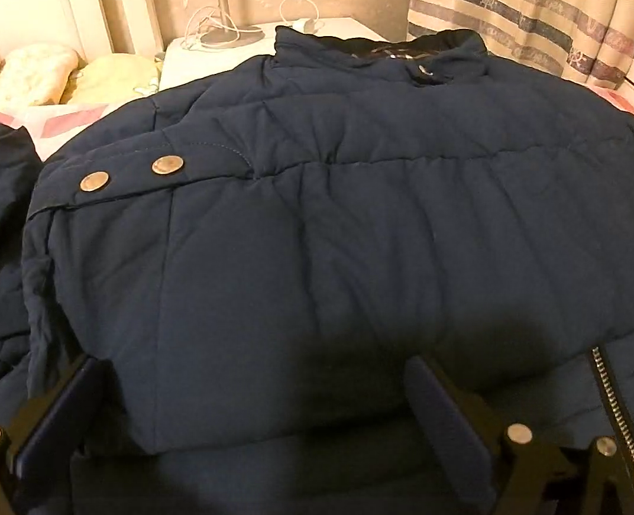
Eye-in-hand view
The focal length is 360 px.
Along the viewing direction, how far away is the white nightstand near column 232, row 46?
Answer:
70 cm
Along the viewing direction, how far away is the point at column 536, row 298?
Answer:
13 cm
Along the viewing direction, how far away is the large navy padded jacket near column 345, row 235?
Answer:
13 cm
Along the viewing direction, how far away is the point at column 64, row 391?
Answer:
8 cm
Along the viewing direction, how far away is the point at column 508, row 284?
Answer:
13 cm
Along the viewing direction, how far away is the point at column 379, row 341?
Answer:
11 cm
